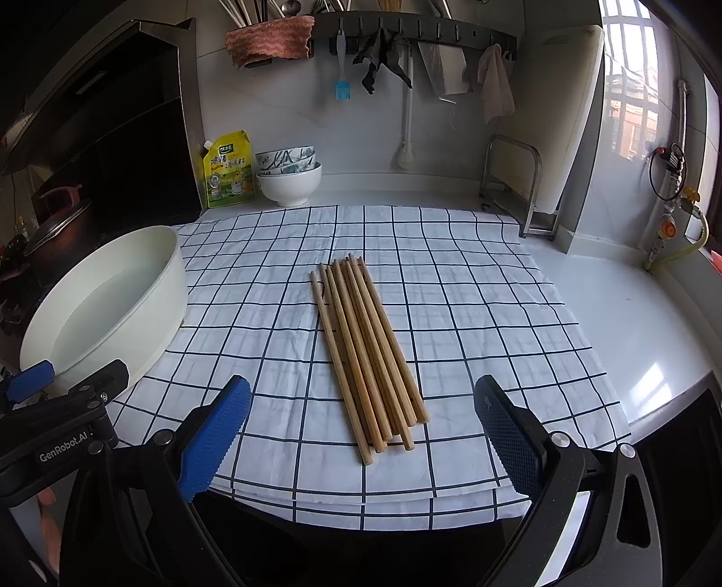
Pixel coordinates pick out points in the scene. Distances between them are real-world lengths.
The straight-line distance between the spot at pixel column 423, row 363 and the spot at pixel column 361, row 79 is 562mm.
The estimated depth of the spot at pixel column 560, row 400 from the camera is 198mm.
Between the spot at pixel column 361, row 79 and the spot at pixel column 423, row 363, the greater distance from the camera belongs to the spot at pixel column 361, row 79.
